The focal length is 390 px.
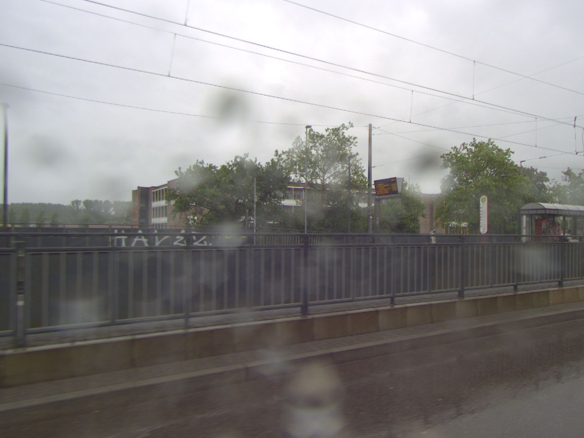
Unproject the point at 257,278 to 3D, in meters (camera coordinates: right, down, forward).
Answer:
(-0.39, 0.65, 4.55)

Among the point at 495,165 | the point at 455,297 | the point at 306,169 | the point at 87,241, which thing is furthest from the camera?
the point at 495,165

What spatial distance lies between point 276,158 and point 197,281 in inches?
1267

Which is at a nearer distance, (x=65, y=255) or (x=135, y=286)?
(x=135, y=286)

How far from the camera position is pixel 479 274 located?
20.9 ft

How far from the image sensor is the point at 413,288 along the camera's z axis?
566 centimetres

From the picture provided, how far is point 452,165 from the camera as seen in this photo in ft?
145

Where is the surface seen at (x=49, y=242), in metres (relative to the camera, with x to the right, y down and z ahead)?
(-8.25, 0.78, 13.90)

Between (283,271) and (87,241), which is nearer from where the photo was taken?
(283,271)

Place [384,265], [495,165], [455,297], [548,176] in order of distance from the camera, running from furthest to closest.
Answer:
1. [548,176]
2. [495,165]
3. [455,297]
4. [384,265]

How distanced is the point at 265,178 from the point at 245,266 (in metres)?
30.1

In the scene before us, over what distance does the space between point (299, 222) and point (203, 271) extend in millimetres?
30180

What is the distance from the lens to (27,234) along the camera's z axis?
13.6 meters

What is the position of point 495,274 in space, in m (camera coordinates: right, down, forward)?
(3.43, 0.90, 6.48)

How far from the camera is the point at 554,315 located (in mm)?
6280

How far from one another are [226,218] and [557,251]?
2702 centimetres

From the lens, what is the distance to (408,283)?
5.67 metres

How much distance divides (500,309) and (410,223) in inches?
1410

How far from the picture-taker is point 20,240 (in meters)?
13.6

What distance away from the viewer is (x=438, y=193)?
4609 cm

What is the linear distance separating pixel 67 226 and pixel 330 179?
24997mm

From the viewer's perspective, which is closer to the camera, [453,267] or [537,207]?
[453,267]

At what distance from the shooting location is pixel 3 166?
13132 millimetres
